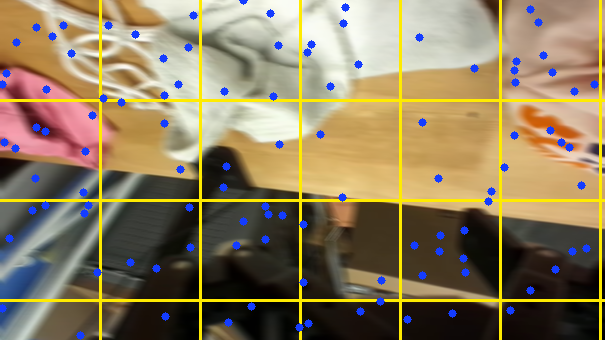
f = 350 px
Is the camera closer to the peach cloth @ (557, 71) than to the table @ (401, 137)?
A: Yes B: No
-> A
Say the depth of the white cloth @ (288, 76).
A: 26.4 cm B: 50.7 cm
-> A
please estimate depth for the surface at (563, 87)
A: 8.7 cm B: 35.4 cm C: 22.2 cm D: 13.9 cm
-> C
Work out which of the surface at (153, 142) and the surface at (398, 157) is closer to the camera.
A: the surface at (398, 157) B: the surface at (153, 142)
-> A
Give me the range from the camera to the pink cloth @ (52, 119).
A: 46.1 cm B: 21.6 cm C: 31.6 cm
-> A
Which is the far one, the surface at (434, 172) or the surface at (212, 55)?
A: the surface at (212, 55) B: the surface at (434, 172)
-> B
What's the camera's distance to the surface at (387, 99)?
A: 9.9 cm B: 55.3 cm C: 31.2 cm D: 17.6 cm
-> C
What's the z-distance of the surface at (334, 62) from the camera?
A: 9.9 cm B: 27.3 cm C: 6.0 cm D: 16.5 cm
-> B
